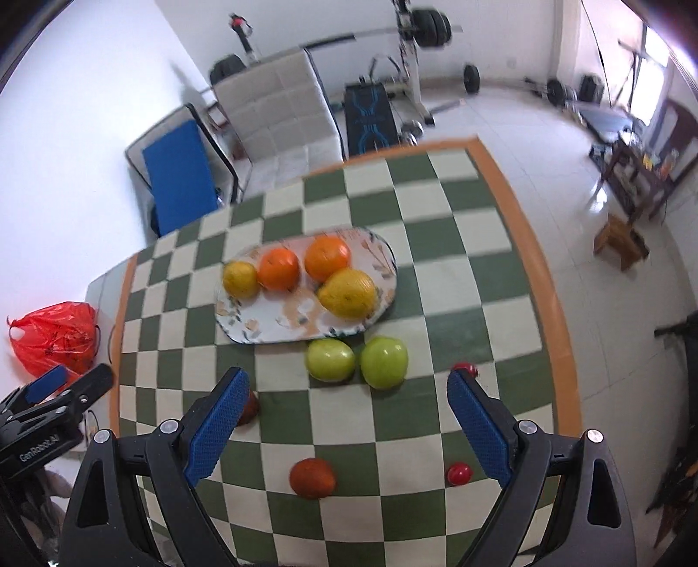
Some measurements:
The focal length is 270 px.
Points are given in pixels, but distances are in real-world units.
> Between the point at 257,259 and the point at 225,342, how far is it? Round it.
about 14 centimeters
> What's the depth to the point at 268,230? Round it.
about 45 centimeters
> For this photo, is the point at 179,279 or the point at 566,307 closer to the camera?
the point at 179,279
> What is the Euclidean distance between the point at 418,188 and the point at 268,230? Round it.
about 27 centimeters
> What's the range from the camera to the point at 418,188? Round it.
about 41 centimeters
